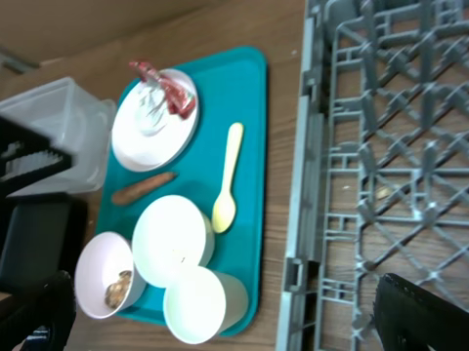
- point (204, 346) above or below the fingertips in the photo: below
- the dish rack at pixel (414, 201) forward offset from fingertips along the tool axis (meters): 0.209
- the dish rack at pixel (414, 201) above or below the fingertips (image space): above
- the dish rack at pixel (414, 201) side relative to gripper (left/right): right
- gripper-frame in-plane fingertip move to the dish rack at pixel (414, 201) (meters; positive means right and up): [0.192, -0.087]
